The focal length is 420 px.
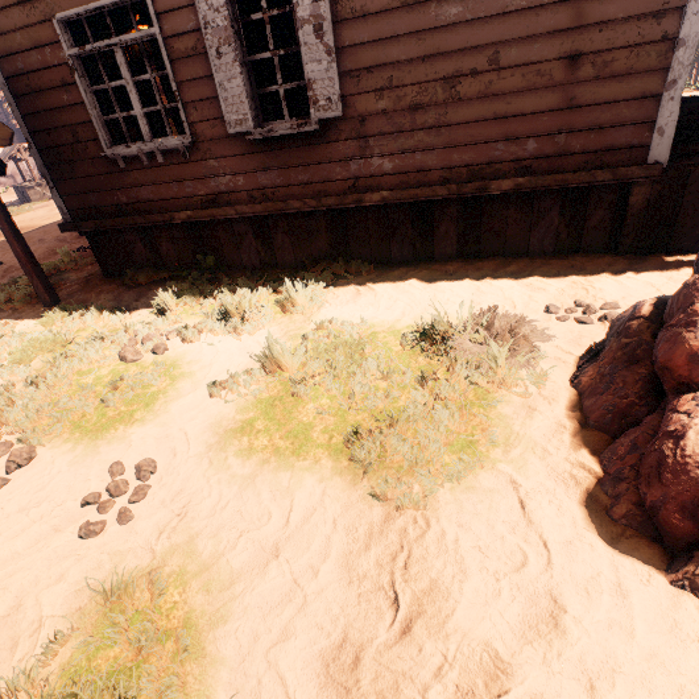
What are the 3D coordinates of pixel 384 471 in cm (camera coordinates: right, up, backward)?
(22, -79, -267)

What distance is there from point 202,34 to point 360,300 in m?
3.48

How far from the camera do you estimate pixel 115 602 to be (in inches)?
82.1

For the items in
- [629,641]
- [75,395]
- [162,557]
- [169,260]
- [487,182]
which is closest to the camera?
[629,641]

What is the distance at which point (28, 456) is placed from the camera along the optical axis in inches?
126

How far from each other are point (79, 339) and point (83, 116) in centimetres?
310

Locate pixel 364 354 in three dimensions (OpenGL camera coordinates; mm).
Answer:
(132, -56, -3865)

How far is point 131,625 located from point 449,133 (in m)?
5.22

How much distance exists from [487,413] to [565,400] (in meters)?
0.57

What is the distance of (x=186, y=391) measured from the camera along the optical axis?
382 centimetres

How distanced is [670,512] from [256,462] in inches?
91.3

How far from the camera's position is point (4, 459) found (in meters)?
3.26

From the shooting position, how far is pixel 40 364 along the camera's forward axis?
4.67 meters

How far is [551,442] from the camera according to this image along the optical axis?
8.95 feet

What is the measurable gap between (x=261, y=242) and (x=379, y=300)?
2329 mm

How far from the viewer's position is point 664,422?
2225mm

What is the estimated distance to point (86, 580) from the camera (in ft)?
6.70

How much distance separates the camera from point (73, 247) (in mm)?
10069

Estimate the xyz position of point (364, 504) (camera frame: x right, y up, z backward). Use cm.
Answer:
(9, -93, -246)

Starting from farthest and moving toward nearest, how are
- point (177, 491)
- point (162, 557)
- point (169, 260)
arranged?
point (169, 260) > point (177, 491) > point (162, 557)

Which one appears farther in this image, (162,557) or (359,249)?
(359,249)

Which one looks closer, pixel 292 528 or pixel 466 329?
pixel 292 528

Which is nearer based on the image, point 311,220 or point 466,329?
point 466,329
